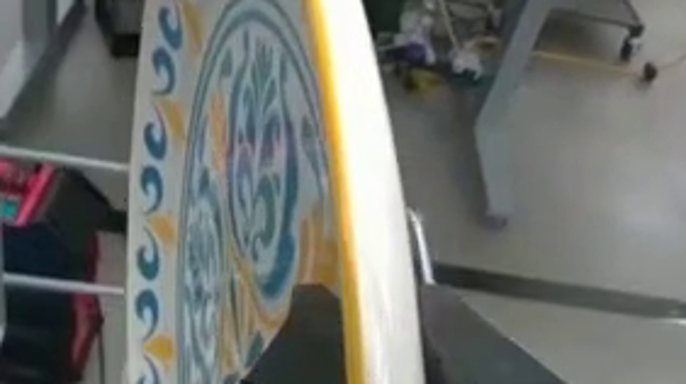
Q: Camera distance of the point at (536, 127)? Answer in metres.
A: 2.343 m
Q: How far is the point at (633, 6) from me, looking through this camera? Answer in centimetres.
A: 313.0 cm
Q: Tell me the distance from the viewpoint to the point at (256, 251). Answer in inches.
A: 5.9 in
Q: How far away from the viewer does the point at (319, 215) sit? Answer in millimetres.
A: 120 mm
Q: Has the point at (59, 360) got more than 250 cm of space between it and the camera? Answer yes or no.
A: no
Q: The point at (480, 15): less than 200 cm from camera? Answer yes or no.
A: no
